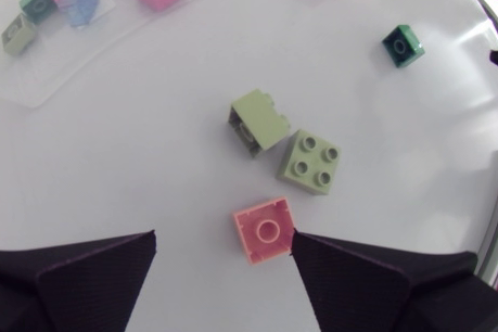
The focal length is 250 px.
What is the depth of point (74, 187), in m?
0.15
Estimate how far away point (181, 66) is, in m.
0.16
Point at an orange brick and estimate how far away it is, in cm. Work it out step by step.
Location: (265, 231)
Opposite edges: (258, 205), (275, 256)
Size in pixels = √((275 - 258)² + (256 - 205)²) = 54 px
Real size ≈ 3.1 cm
Distance from the camera = focal length × real size / size in pixels = 250 × 3.1 / 54 = 14.4 cm
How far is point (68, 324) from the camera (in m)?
0.04
